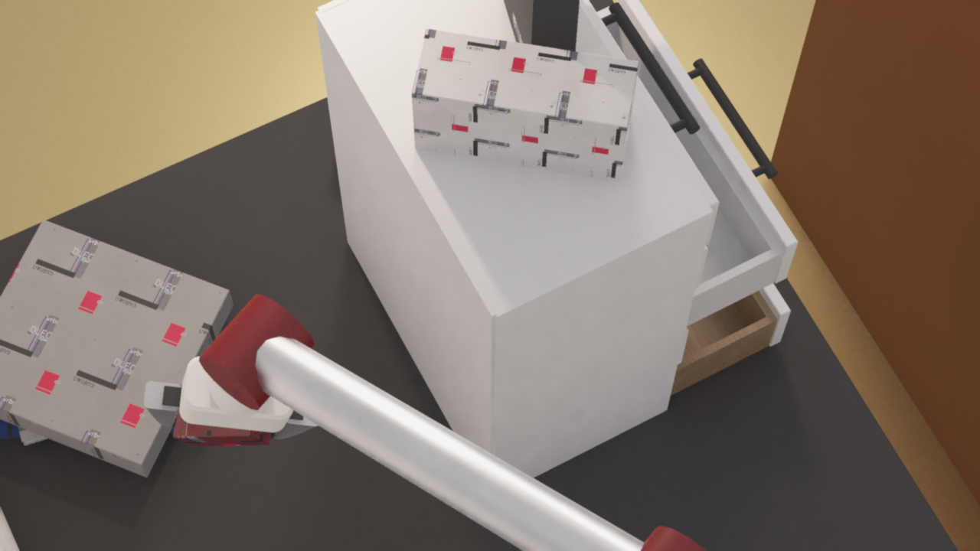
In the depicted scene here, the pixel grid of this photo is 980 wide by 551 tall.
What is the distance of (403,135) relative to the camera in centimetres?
167.5

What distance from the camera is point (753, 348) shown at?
2066 mm

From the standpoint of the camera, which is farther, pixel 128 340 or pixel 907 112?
pixel 907 112

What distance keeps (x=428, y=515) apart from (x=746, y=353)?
0.361 metres

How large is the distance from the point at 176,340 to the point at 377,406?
573 millimetres

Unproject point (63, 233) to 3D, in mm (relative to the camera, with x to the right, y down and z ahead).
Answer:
(-432, -43, 2068)

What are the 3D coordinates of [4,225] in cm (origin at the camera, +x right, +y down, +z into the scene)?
(-71.9, -7.4, 302.7)

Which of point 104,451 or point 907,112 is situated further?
point 907,112

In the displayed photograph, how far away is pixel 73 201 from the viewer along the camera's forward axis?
3043 millimetres

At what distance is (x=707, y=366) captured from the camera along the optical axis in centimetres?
203.9

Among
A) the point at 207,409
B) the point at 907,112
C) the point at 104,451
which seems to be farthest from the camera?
the point at 907,112

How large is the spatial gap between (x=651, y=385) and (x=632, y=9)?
360 millimetres

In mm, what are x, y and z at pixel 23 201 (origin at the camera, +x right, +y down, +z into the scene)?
(-696, -110, 3043)

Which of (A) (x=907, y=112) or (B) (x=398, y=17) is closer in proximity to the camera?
(B) (x=398, y=17)

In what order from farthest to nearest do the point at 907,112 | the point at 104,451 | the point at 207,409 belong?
1. the point at 907,112
2. the point at 104,451
3. the point at 207,409

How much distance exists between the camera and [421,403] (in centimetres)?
206.3

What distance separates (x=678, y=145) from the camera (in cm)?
168.1

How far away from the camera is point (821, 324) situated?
9.727 ft

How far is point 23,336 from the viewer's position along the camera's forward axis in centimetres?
202.1

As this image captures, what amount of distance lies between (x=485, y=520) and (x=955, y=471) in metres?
1.596

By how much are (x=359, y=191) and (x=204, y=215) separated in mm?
286

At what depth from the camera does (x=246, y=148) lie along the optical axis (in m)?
2.182
